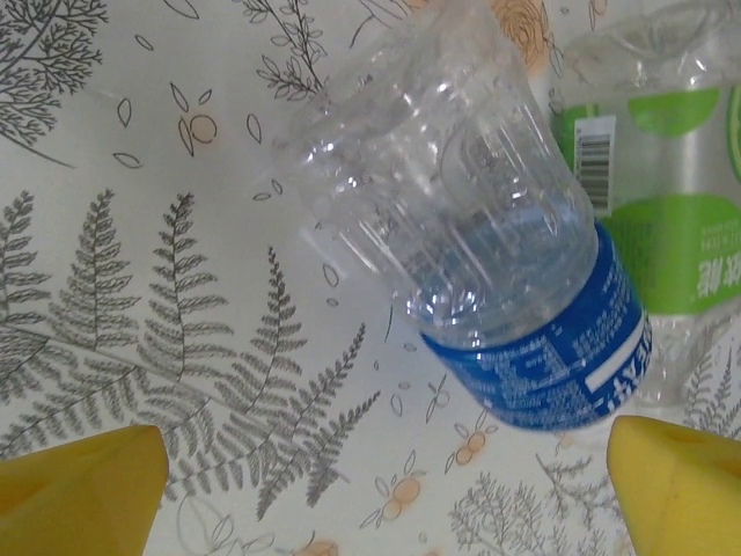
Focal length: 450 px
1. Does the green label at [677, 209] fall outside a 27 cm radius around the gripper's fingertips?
no
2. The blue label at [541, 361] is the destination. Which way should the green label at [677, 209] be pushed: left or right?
left
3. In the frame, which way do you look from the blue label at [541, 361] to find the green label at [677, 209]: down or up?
up
